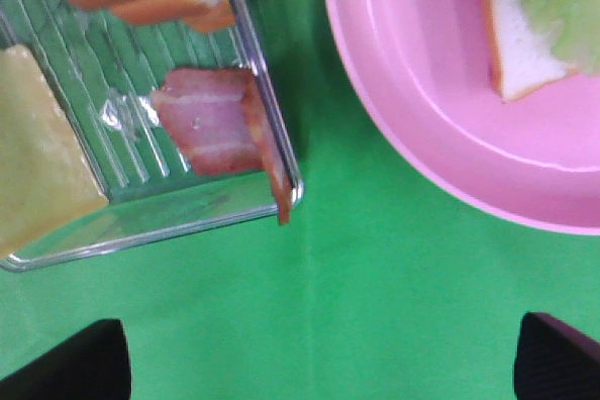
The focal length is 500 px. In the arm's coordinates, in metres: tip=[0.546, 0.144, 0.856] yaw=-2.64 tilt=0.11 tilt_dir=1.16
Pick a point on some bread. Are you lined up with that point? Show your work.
Bread: pixel (523, 65)
Spot straight below the gripper: (340, 177)
Offset right in the image: about 0.066 m
Offset up in the image: about 0.056 m
Image right, in the arm's axes = (cos(yaw), sin(yaw)) = (cos(-2.64), sin(-2.64)) = (-0.877, -0.481)
Image up, in the arm's axes = (-sin(yaw), cos(yaw)) = (0.481, -0.877)
Move = offset right * image right + offset up * image up = 0.066 * (-0.877, -0.481) + 0.056 * (0.481, -0.877) = (-0.031, -0.081) m
New position = tip + move = (0.546, 0.144) + (-0.031, -0.081) = (0.515, 0.063) m
Length of the move = sqrt((-0.031)^2 + (-0.081)^2) = 0.087 m
Lined up (within 0.02 m)? 0.087 >= 0.02, so no
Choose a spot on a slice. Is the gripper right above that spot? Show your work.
Slice: pixel (51, 189)
Spot straight below the gripper: (340, 177)
Offset right in the image: about -0.131 m
Offset up in the image: about -0.007 m
Image right, in the arm's axes = (cos(yaw), sin(yaw)) = (cos(-2.64), sin(-2.64)) = (-0.877, -0.481)
Image up, in the arm's axes = (-sin(yaw), cos(yaw)) = (0.481, -0.877)
Move = offset right * image right + offset up * image up = -0.131 * (-0.877, -0.481) + (-0.007) * (0.481, -0.877) = (0.112, 0.069) m
New position = tip + move = (0.546, 0.144) + (0.112, 0.069) = (0.658, 0.213) m
Length of the move = sqrt(0.112^2 + 0.069^2) = 0.132 m
Lined up (within 0.02 m)? 0.132 >= 0.02, so no
